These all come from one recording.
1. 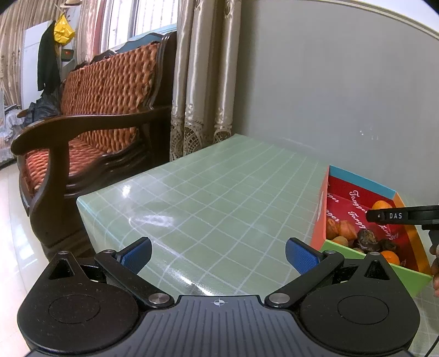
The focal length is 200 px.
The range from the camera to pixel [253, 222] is 27.7 centimeters.
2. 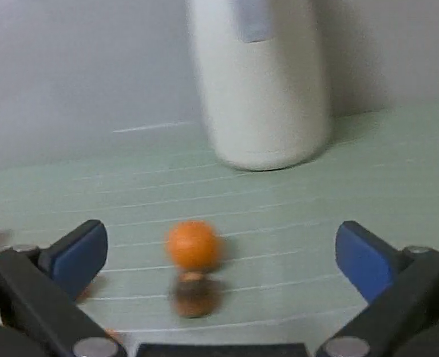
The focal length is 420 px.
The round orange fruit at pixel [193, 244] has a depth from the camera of 29.1 centimeters.
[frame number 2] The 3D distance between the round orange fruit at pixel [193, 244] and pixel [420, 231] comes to 16.6 centimeters.
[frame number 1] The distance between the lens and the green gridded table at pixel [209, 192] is 33.2 centimeters.
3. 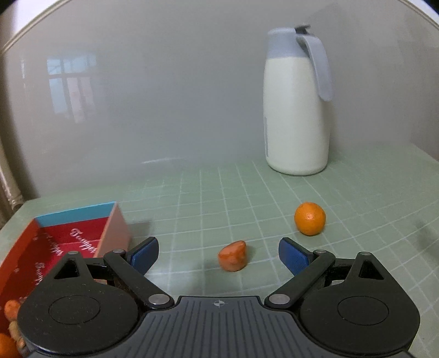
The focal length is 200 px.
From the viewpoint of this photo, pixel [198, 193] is 34.1 centimeters away.
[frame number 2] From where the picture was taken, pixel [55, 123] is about 55.7 centimeters away.
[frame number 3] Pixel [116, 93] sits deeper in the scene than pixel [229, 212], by 8.4 centimeters.
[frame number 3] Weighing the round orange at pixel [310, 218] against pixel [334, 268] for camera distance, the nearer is pixel [334, 268].
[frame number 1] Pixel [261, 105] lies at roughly 63.4 centimeters from the camera.
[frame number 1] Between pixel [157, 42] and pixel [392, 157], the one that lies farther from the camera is pixel [157, 42].
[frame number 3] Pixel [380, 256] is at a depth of 16.8 centimeters.
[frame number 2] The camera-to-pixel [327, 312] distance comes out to 24.8 centimeters.
